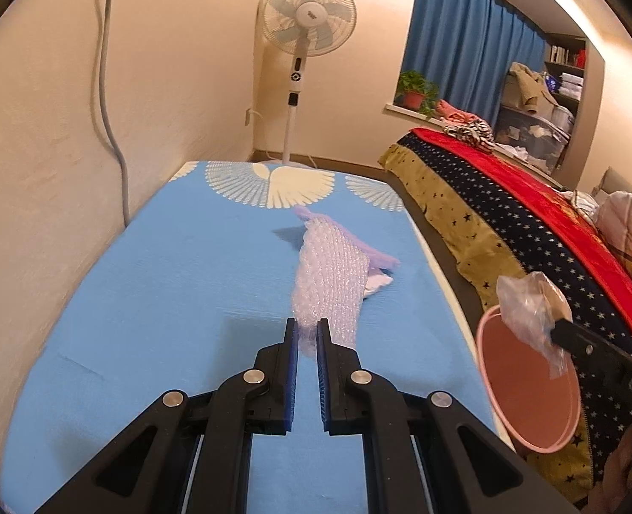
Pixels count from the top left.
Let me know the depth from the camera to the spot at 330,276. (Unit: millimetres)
around 149 mm
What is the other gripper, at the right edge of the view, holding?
A piece of clear plastic
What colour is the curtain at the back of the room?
Blue
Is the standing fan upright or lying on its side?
The standing fan is upright.
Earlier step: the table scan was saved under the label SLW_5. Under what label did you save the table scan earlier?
The table scan was saved under the label SLW_5.
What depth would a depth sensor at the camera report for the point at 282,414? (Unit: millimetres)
around 63 mm
